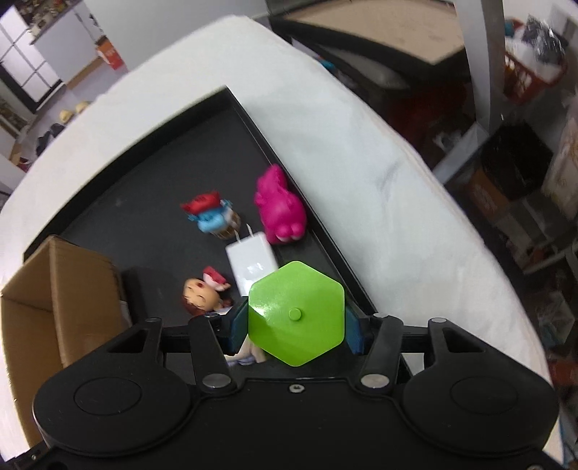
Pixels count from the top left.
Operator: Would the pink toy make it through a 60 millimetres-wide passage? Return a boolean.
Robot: true
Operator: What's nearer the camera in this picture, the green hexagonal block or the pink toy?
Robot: the green hexagonal block
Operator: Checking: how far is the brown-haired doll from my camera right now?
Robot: approximately 193 millimetres
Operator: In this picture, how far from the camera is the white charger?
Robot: approximately 207 millimetres
